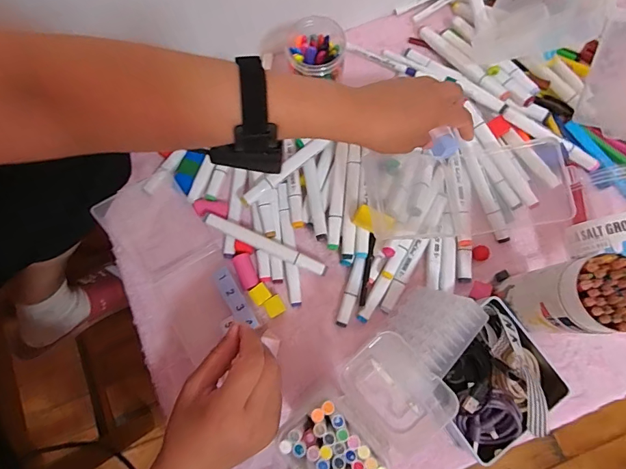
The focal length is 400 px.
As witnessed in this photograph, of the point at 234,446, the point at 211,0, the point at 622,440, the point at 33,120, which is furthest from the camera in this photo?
the point at 622,440

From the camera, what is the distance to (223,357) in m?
0.322

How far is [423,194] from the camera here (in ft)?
1.521

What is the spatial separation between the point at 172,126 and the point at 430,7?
1.420ft

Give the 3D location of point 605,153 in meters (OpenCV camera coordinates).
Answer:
(0.349, -0.097, 0.486)

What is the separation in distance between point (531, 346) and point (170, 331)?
393 millimetres

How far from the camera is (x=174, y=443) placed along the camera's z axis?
0.312 metres

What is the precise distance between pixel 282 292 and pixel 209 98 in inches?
9.79

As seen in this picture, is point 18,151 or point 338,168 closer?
point 18,151

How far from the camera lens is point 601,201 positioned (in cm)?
48.8

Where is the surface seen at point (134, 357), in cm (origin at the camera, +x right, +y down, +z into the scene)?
(-42.5, 29.2, 94.3)

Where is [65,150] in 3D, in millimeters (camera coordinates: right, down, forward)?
(-182, -62, 290)

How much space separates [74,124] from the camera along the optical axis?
272 mm

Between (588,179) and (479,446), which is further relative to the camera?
(588,179)

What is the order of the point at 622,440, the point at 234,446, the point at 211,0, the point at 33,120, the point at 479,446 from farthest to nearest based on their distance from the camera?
the point at 622,440 > the point at 211,0 > the point at 479,446 > the point at 234,446 > the point at 33,120

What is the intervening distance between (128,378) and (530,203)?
0.900 meters

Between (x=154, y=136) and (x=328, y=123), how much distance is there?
0.140 m

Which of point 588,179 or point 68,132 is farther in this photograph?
point 588,179

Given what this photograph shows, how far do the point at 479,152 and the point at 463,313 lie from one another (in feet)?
0.697

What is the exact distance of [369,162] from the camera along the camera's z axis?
47.6 cm

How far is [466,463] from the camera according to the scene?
43.3 centimetres

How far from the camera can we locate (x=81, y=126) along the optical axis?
0.276 m

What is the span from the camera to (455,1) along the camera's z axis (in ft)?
1.836
